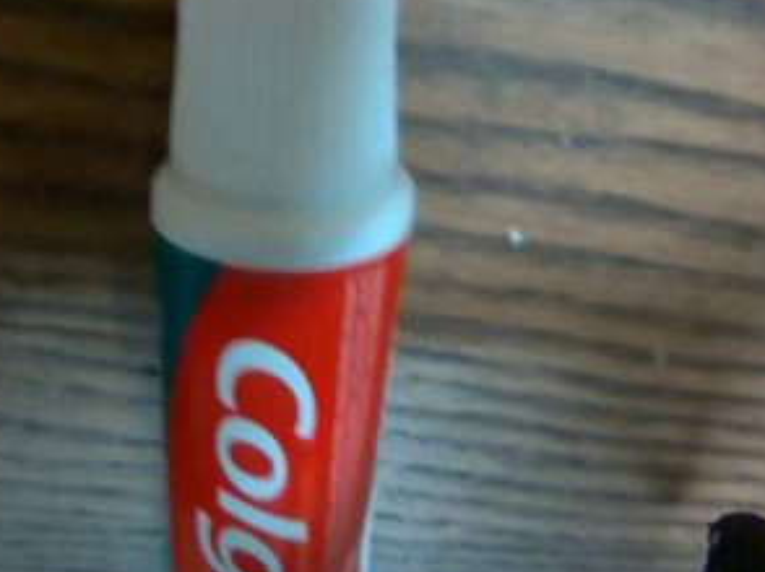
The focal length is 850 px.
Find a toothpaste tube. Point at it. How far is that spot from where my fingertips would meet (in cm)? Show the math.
Where the fingertips would meet: pixel (288, 543), depth ≈ 9.5 cm
Toothpaste tube: pixel (284, 191), depth ≈ 6.4 cm
Forward = object depth − fingertip depth = 6.4 − 9.5 = -3.1 cm
Right of the fingertips ≈ 0.0 cm
Down from the fingertips ≈ -3.8 cm
Distance = √(forward² + right² + down²) = √((-3.1)² + 0.0² + (-3.8)²) = 4.9 cm
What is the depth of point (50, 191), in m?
0.081
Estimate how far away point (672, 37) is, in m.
0.079
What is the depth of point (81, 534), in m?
0.097
